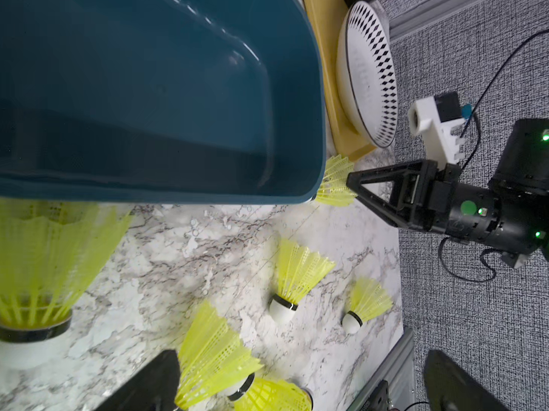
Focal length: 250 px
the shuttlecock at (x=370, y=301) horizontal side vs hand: right
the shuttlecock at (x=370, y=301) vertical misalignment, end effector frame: down: 17.9cm
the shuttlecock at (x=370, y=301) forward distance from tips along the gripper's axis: 21.6cm
